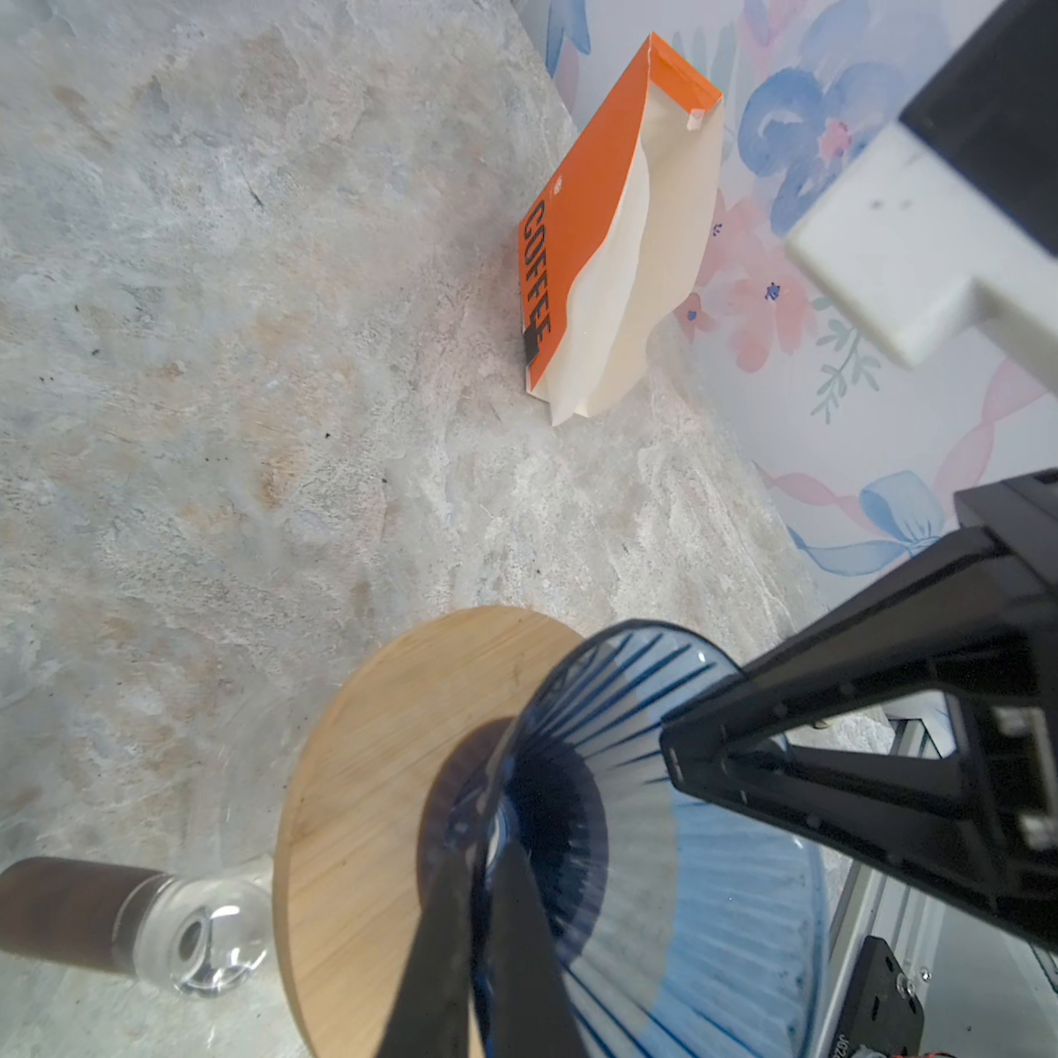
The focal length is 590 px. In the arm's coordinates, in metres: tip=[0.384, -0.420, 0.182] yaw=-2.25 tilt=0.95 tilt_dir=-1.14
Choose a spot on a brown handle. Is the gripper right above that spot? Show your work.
Brown handle: pixel (60, 909)
Going straight down, the gripper lands at: (360, 854)
Gap right in the image: about -0.055 m
Gap up in the image: about -0.013 m
Image right, in the arm's axes = (cos(yaw), sin(yaw)) = (cos(-2.25), sin(-2.25)) = (-0.628, -0.778)
Image up, in the arm's axes = (-sin(yaw), cos(yaw)) = (0.778, -0.628)
Move = gap right * image right + gap up * image up = -0.055 * (-0.628, -0.778) + (-0.013) * (0.778, -0.628) = (0.024, 0.051) m
Target = tip + move = (0.384, -0.420) + (0.024, 0.051) = (0.408, -0.369) m
Distance to move = sqrt(0.024^2 + 0.051^2) = 0.056 m
Lined up (within 0.02 m)? 0.056 >= 0.02, so no
